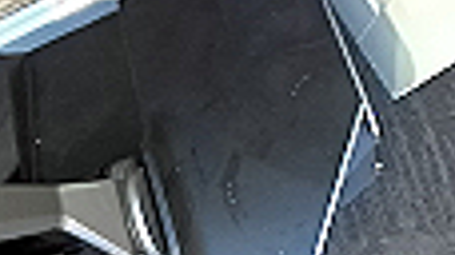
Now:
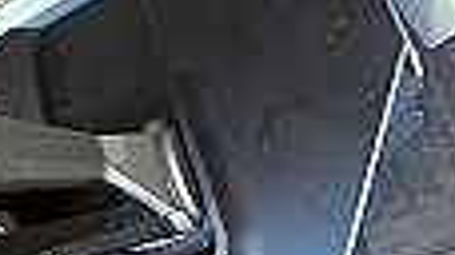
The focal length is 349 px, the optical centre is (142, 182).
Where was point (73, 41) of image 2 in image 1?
[53, 71]
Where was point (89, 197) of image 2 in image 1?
[47, 244]
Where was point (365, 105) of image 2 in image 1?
[324, 159]
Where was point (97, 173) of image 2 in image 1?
[52, 223]
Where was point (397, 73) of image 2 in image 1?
[353, 134]
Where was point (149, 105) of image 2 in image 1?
[120, 143]
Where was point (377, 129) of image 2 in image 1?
[333, 185]
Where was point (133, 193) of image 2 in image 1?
[91, 241]
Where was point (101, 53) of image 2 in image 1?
[79, 85]
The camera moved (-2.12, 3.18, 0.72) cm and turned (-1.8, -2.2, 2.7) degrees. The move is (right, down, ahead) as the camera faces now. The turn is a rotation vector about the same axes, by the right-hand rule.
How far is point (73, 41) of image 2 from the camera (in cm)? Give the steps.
Match in image 1: (53, 71)
Lens distortion: small
Without the rotation = (53, 71) rotated by (1.8, 2.2, -2.7) degrees = (61, 64)
Parallax in y = 64 - 41 = 23 px
Pixels from centre = 64 - 182 = -118 px
Depth = (focal length * move down - pixels from centre * move ahead) / parallax = (349 * 3.18 - (-118) * 0.72) / 23 = (1109.82 - (-84.96)) / 23 = 1194.78 / 23 = 51.9 cm
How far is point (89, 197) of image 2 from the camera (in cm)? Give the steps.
Match in image 1: (47, 244)
Lens distortion: small
Without the rotation = (47, 244) rotated by (1.8, 2.2, -2.7) degrees = (64, 236)
Parallax in y = 236 - 197 = 39 px
Pixels from centre = 236 - 182 = 54 px
Depth = (focal length * move down - pixels from centre * move ahead) / parallax = (349 * 3.18 - 54 * 0.72) / 39 = (1109.82 - 38.88) / 39 = 1070.94 / 39 = 27.5 cm
